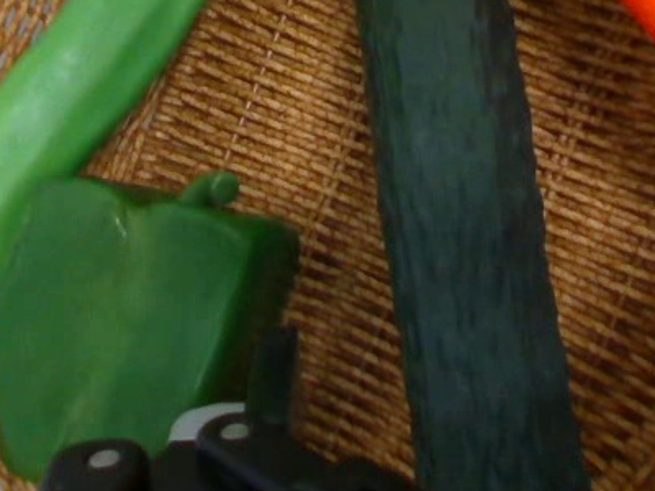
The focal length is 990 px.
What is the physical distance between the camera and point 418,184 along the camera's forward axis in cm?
21.7

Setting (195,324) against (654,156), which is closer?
(195,324)

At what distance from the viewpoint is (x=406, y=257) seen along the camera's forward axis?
21.7 cm

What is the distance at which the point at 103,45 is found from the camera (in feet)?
0.840

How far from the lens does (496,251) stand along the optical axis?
212 millimetres

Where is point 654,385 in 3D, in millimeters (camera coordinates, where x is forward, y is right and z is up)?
(253, 84, -36)

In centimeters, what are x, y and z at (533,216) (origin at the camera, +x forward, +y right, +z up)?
(22.0, 4.6, 0.6)

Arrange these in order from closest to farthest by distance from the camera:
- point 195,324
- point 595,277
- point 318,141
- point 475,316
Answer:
point 475,316
point 195,324
point 595,277
point 318,141

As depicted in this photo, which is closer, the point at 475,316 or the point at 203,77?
the point at 475,316

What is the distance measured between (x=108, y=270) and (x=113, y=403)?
0.031 meters

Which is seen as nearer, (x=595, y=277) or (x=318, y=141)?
(x=595, y=277)

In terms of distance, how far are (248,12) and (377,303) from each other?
96 millimetres

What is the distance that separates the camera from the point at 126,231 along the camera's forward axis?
23.3cm

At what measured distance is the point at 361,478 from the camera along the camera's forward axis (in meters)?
0.119

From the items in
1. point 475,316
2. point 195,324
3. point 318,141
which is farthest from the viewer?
point 318,141

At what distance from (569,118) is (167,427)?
132 mm

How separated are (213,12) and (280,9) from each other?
22mm

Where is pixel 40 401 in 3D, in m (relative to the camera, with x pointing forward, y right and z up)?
(0.236, -0.067, -0.037)

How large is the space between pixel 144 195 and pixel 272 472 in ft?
0.433

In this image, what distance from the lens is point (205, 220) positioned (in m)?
0.232

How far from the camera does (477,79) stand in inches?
8.65

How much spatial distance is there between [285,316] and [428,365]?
80mm

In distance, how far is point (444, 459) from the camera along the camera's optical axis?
20.5 centimetres
